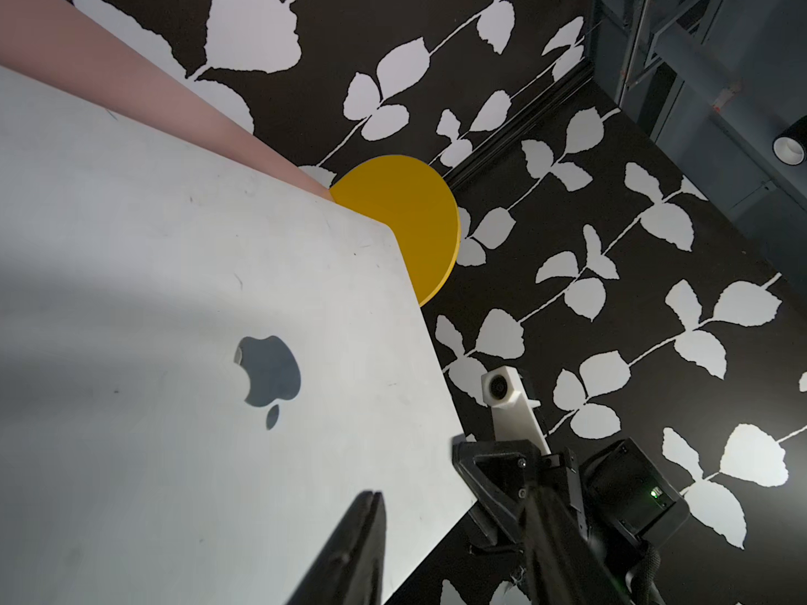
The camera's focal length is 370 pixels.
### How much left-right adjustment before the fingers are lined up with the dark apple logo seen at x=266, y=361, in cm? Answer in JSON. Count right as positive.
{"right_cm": -9.3}

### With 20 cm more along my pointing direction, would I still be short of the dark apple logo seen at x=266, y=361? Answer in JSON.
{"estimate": false}

